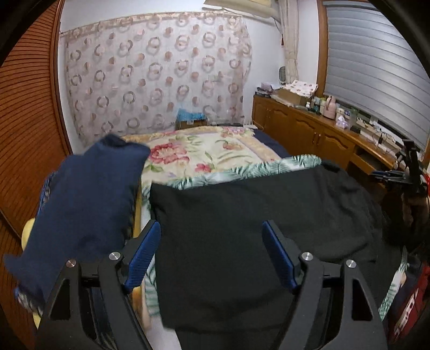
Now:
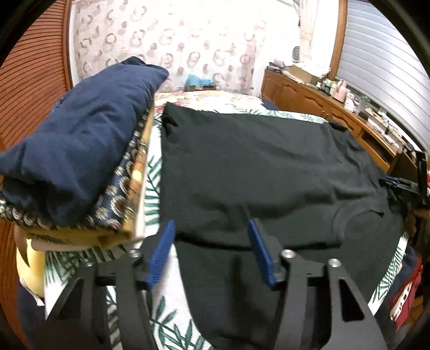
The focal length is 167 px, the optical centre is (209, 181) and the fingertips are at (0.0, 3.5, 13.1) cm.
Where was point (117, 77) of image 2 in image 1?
[99, 167]
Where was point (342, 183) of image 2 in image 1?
[332, 248]
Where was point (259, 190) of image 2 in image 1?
[248, 284]
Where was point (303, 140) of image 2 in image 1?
[294, 202]
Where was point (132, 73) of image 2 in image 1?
[113, 160]
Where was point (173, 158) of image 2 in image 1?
[165, 255]
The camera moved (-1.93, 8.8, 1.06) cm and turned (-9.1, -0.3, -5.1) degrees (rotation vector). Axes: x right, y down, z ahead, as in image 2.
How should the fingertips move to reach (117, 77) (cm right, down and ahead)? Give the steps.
Same point in image 1: (99, 167)
Lens distortion: too large to triangulate
Depth ≈ 16.0 cm
Right of the camera ≈ -12.1 cm
Down from the camera ≈ -13.6 cm
From the fingertips = (right, down, depth) − fingertips = (-12.1, -13.6, 16.0) − (0.0, 3.5, 13.1) = (-12.1, -17.1, 2.9) cm
Between the fingers? no
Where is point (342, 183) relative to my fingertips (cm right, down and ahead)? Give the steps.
Same point in image 1: (332, 248)
Lens distortion: too large to triangulate
Depth ≈ 20.3 cm
Right of the camera ≈ 21.1 cm
Down from the camera ≈ 0.3 cm
From the fingertips = (right, down, depth) − fingertips = (21.1, 0.3, 20.3) − (0.0, 3.5, 13.1) = (21.1, -3.2, 7.2) cm
Between the fingers? no
